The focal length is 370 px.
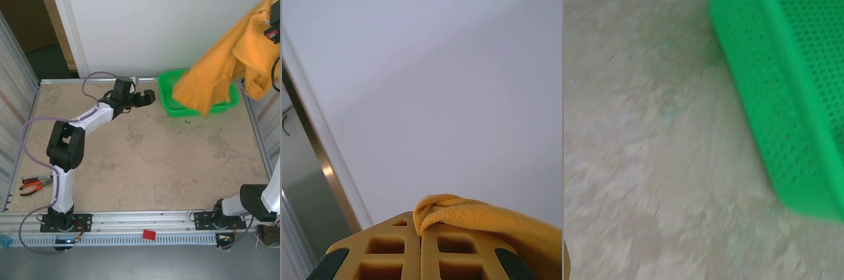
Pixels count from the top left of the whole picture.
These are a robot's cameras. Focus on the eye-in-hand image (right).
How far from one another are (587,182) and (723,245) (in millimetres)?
94

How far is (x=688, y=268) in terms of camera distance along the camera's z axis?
232 mm

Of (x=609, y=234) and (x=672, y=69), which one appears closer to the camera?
(x=609, y=234)

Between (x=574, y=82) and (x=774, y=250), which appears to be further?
(x=774, y=250)

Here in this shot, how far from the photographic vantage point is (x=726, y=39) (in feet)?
0.875

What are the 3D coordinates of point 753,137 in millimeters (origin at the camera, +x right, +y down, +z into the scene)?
(38, -2, 279)

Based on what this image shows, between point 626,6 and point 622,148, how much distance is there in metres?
0.102

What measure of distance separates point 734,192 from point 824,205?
6.5 cm

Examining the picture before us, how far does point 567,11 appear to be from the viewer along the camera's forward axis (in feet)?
0.782

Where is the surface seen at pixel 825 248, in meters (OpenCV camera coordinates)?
(0.093, 0.083, 0.282)

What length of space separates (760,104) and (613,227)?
0.388 feet

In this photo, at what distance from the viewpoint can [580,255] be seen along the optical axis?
208mm

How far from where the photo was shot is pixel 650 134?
0.242m

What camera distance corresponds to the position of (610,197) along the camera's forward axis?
22.2 cm

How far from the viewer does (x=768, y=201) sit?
10.61 inches

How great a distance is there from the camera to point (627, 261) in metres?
0.217

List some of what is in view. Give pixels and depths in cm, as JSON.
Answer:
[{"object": "table", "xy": [587, 71], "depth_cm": 23.4}, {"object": "basket", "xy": [748, 62], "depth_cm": 24.8}]
